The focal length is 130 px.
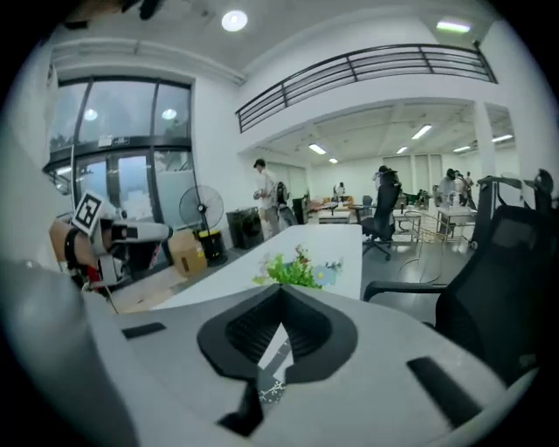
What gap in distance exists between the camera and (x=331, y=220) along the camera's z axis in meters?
2.40

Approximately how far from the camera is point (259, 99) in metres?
2.75

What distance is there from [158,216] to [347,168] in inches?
282.21

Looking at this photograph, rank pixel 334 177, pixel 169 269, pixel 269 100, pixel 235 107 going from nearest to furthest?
pixel 169 269, pixel 269 100, pixel 235 107, pixel 334 177

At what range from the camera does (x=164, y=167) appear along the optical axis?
220.7 centimetres

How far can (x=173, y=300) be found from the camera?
37.3 centimetres

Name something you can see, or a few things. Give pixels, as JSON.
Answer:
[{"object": "dark cover", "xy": [269, 387]}]

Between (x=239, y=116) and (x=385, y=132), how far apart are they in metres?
4.30

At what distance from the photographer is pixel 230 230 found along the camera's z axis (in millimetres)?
2999

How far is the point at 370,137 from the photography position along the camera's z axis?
10.699ft

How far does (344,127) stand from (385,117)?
1049 mm

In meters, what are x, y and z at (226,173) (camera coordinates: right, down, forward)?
(-1.388, -1.171, 3.158)

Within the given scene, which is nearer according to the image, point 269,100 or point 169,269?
point 169,269

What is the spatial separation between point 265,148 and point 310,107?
236.3 centimetres

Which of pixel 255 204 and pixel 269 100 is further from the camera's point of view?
pixel 255 204

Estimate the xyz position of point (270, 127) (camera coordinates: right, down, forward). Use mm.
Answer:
(-228, -2076, 2621)

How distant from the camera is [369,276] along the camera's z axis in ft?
4.31

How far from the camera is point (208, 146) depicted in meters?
2.68
